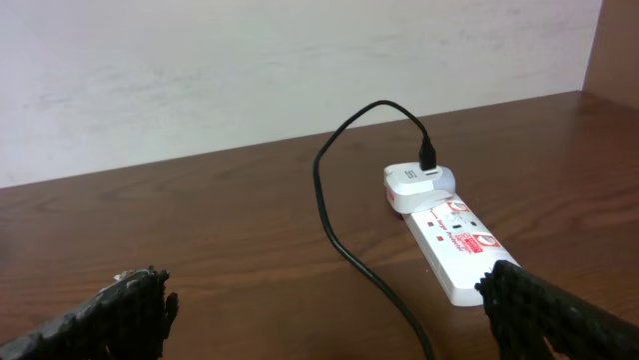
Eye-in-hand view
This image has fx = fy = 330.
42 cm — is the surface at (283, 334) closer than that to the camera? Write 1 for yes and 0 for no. 1
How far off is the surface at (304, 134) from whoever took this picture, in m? 0.637 m
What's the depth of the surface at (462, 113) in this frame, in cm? 62.2 cm
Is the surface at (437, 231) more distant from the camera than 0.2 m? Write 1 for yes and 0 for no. 1
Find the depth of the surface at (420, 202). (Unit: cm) 34.5 cm
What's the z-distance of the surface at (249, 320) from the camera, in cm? 29.2 cm
